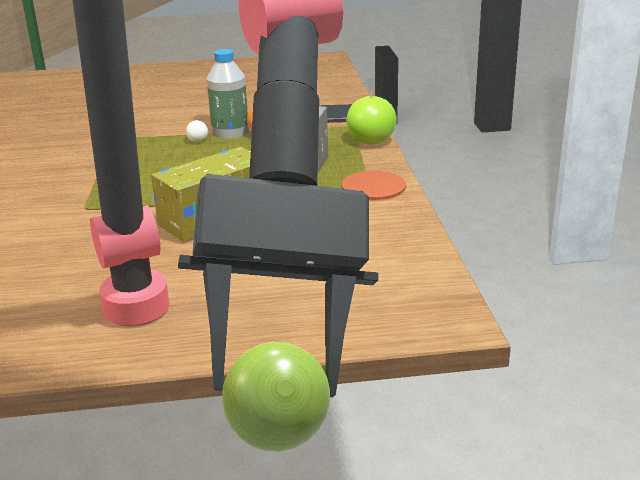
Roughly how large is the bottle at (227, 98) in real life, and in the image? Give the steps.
Physical span ~ 14.0 cm
Endpoints: (223, 49), (231, 137)
Apparent span = sqrt((231 - 223)**2 + (137 - 49)**2) = 88 px
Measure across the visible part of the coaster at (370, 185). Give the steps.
Physical span ~ 8.8 cm
Endpoints: (342, 185), (405, 185)
Apparent span = 405 - 342 = 63 px
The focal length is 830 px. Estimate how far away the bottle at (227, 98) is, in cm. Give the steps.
Depth = focal length * physical span / apparent span = 830 * 14.0 / 88 = 132.0 cm
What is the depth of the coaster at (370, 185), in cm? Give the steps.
Depth = focal length * physical span / apparent span = 830 * 8.8 / 63 = 115.9 cm
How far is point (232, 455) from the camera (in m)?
1.822
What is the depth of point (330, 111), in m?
1.427
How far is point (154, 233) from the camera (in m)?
0.849
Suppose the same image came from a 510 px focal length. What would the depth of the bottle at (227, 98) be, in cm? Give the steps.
Depth = focal length * physical span / apparent span = 510 * 14.0 / 88 = 81.1 cm
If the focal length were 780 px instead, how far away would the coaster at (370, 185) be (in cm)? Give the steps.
Depth = focal length * physical span / apparent span = 780 * 8.8 / 63 = 109.0 cm
